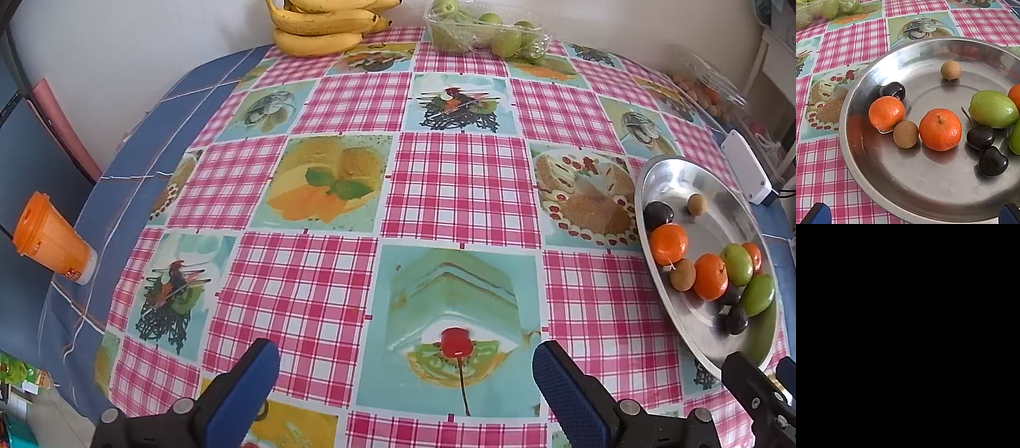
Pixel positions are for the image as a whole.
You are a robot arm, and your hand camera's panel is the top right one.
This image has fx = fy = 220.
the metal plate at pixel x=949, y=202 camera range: 17 centimeters.
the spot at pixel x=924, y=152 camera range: 21 centimeters.
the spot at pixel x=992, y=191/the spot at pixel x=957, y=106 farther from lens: The spot at pixel x=957, y=106.
